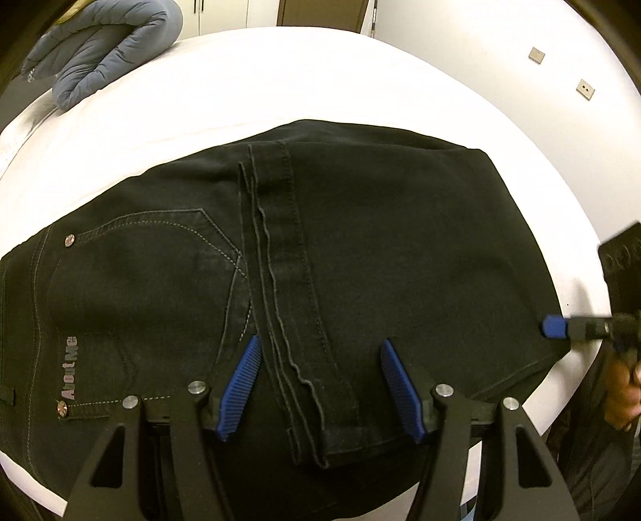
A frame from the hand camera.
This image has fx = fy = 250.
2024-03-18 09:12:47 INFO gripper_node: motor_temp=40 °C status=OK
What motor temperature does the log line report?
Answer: 40 °C
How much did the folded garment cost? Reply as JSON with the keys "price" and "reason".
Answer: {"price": null, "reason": "The photo doesn't show what the garment cost, so I can't tell."}
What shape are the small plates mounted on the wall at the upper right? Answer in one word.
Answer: Square
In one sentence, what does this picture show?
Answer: A pair of folded black trousers lies on a white surface in front of gripper fingers with blue tips, with a rolled-up grey-blue quilted item behind and a person's hand holding another gripper at the right.
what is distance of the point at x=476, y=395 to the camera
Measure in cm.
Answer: 10.8
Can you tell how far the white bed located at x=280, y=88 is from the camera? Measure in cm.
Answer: 24.3
